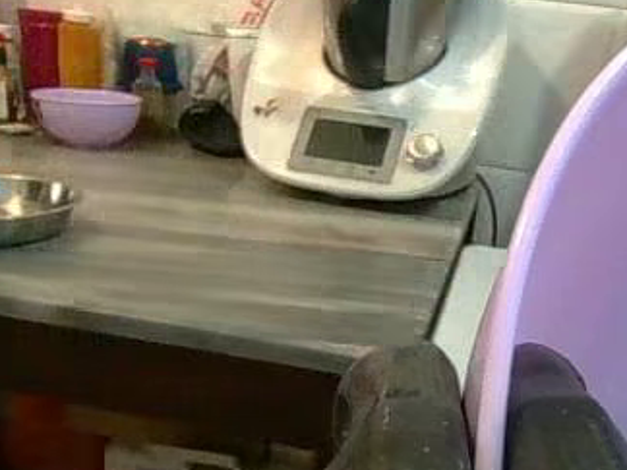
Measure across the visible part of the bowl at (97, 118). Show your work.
Physical size ~ 11.6 cm
Endpoints: (40, 116), (137, 120)
Size in pixels = sqrt((137 - 40)**2 + (120 - 116)**2) = 97 px
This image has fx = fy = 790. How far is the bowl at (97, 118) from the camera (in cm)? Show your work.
Depth = focal length * physical size / size in pixels = 790 * 11.6 / 97 = 94.5 cm
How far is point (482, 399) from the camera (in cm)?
7.4
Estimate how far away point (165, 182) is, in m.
0.877
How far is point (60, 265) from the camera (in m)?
0.589
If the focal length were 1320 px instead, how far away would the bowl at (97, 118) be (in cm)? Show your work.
Depth = focal length * physical size / size in pixels = 1320 * 11.6 / 97 = 157.9 cm
